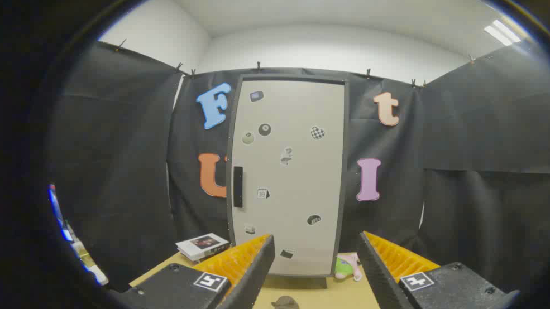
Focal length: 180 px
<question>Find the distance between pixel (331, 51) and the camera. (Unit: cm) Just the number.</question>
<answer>119.8</answer>
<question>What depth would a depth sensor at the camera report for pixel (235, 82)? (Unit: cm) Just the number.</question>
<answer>120.2</answer>
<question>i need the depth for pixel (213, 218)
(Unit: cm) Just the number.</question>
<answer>111.4</answer>
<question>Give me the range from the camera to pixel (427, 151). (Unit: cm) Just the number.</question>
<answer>83.4</answer>
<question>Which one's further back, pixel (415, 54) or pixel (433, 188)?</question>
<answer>pixel (415, 54)</answer>
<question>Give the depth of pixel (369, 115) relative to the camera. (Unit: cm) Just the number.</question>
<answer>106.7</answer>
